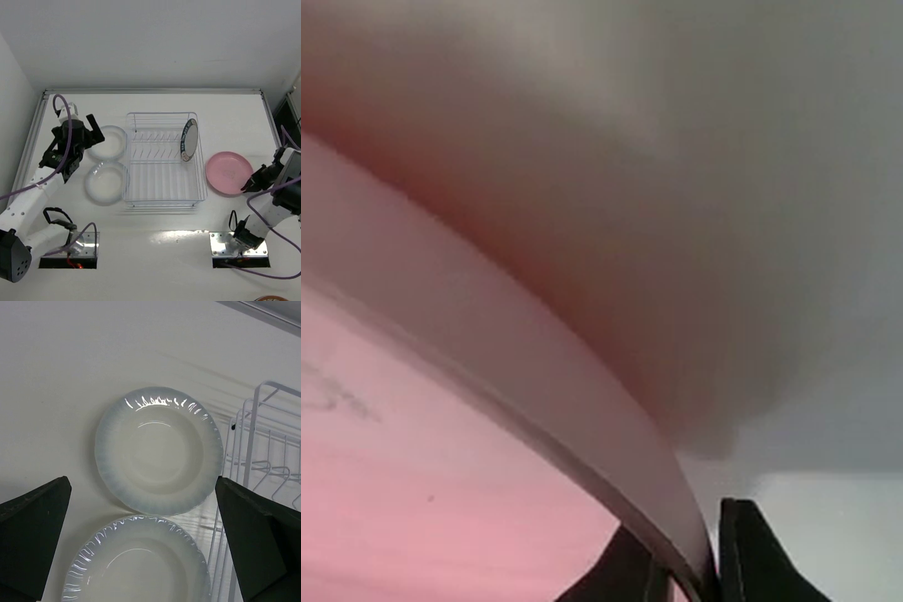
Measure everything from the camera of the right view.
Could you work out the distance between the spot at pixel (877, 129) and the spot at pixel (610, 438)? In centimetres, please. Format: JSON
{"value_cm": 4.5}
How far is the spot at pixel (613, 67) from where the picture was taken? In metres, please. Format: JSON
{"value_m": 0.088}
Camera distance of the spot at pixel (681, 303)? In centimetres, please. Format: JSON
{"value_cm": 11.6}
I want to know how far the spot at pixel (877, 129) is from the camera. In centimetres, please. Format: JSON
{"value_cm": 8.4}
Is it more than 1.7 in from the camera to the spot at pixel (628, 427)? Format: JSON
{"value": true}
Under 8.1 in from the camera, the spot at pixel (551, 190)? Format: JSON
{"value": true}
